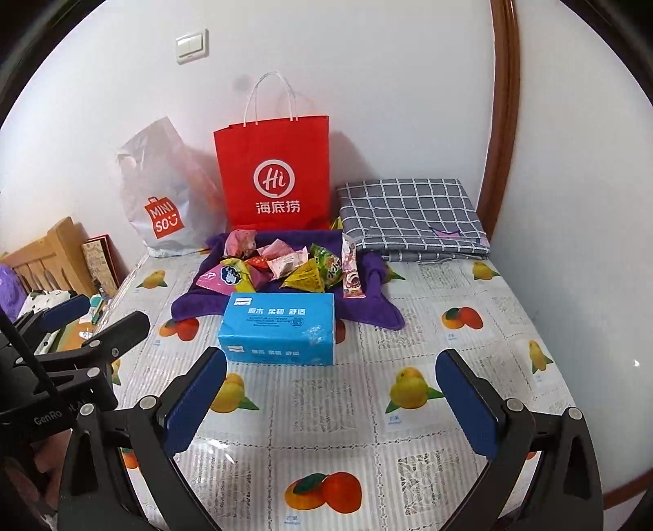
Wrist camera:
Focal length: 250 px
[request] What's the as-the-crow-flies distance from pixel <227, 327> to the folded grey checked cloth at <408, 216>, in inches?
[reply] Roughly 17.7 inches.
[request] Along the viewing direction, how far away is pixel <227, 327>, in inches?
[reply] Roughly 12.3 inches.
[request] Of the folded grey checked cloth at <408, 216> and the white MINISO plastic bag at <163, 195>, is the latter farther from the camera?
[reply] No.
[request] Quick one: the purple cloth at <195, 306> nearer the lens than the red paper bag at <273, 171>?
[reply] Yes.
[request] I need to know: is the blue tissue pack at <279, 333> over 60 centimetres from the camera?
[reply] No.
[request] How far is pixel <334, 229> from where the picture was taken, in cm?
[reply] Roughly 54.2 centimetres.
